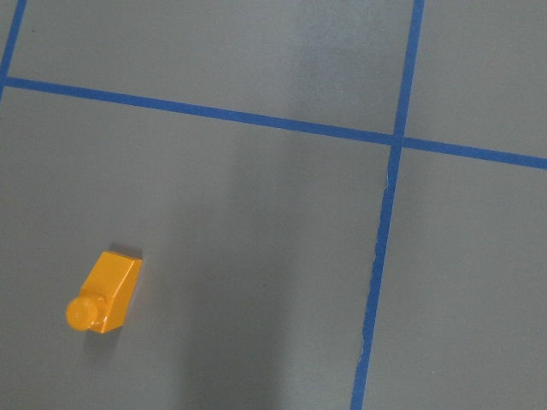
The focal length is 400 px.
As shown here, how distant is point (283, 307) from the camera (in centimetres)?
36.0

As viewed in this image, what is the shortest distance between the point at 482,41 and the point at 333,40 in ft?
0.463

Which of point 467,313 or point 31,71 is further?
point 31,71

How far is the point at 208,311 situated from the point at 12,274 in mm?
194

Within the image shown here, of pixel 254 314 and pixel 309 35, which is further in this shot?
pixel 309 35

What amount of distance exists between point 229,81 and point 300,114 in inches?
3.04

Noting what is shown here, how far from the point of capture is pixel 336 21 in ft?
1.268

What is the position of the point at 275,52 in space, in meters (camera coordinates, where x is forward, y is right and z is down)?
(0.387, 0.001, -0.148)

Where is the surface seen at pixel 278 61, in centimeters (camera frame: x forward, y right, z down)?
(38.6, 0.4, -13.9)

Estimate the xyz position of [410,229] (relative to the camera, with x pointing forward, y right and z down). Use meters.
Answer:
(0.361, 0.124, 0.023)

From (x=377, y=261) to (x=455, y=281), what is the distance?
70mm

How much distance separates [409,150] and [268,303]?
19.3 cm

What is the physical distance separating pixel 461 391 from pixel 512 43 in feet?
1.065

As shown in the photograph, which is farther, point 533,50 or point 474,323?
point 533,50

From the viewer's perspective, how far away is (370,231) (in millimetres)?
363

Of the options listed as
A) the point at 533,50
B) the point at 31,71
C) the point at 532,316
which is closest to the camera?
the point at 532,316

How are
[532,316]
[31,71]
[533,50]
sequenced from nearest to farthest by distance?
[532,316] < [533,50] < [31,71]

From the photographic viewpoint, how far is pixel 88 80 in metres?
0.395

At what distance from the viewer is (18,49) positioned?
404 mm

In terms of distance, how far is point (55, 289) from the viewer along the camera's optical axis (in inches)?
14.72

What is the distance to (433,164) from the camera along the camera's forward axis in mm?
366

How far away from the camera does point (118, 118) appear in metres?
0.389

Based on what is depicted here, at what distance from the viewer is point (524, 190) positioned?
1.177 ft
